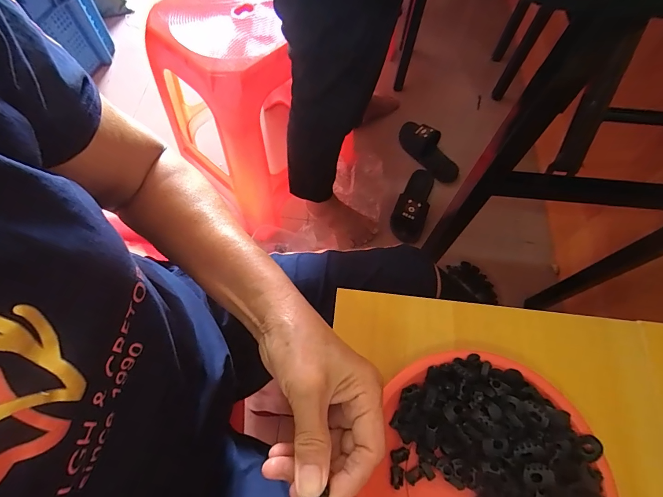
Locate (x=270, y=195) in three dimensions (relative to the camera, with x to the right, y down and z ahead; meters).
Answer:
(-0.148, -0.128, 0.857)

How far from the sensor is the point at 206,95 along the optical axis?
25.00 inches

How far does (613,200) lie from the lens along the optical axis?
472mm

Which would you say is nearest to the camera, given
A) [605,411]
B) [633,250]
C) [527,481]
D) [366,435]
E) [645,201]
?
[366,435]

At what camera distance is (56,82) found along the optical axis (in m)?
0.21

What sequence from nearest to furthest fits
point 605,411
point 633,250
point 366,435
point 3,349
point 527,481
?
point 3,349, point 366,435, point 527,481, point 605,411, point 633,250

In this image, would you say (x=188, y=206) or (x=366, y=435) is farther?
(x=188, y=206)

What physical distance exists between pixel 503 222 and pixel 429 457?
81.7cm

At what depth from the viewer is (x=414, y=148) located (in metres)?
1.07

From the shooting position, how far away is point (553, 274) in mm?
926

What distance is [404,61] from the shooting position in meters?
1.08

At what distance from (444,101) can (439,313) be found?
1.07 m

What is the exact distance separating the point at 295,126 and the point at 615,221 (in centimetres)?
77.3

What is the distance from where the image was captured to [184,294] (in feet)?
1.34

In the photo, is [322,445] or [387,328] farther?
[387,328]

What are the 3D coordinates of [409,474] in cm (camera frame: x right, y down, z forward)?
(6.4, 18.5, 28.9)

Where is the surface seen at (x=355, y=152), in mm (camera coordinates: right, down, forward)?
(70, -275, 1016)

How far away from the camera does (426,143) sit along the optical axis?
41.80 inches

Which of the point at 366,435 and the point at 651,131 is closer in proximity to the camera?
the point at 366,435

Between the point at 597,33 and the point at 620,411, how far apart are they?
0.33 metres

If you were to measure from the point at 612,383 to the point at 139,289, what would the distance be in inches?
15.82

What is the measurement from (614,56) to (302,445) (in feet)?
1.35

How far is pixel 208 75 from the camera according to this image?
1.948ft
